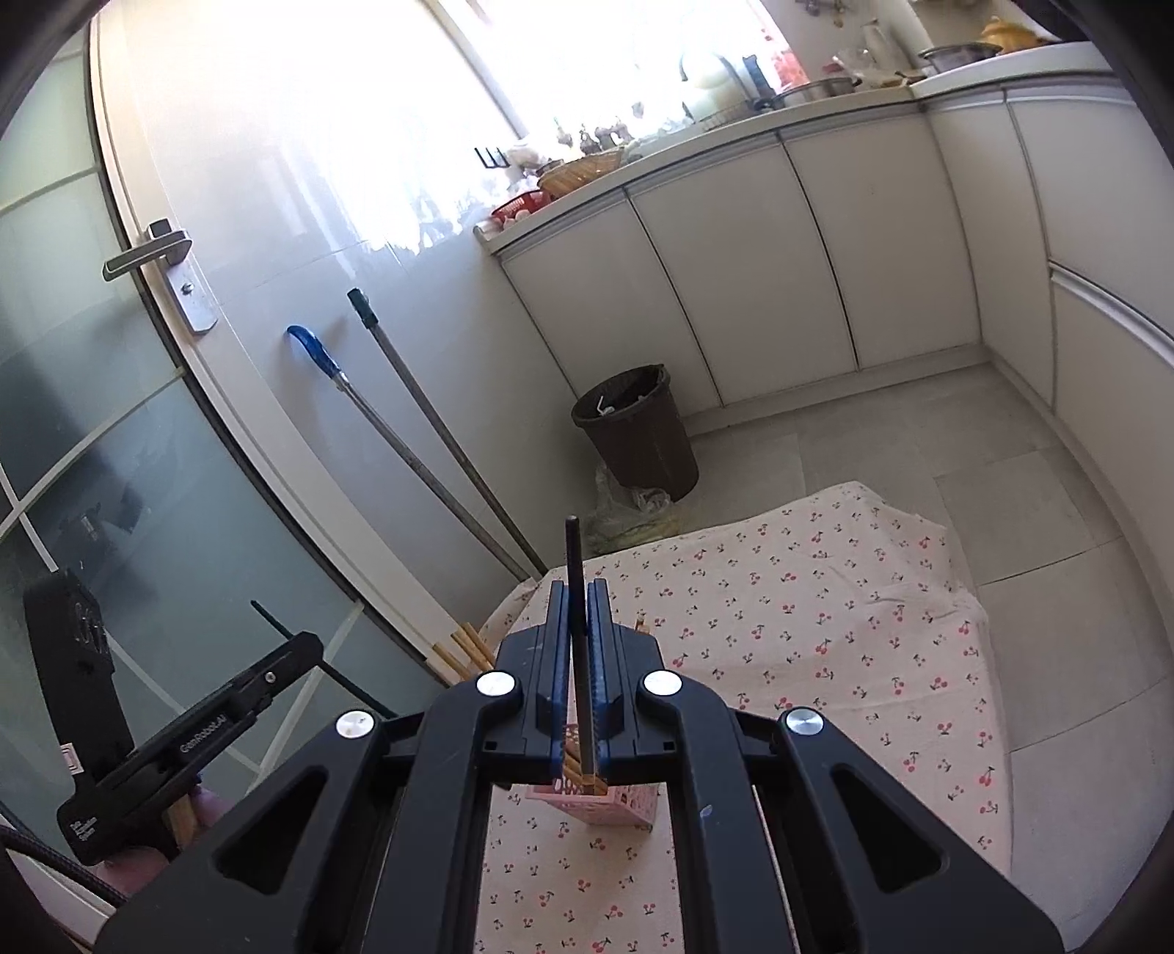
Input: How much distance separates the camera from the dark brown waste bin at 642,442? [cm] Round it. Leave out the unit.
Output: 103
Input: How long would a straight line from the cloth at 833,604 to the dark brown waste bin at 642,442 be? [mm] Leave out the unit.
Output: 682
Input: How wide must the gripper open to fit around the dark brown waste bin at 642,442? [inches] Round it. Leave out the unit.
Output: 8
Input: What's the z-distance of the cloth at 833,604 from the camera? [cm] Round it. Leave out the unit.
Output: 40
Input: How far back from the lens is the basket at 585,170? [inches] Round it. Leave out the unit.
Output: 39
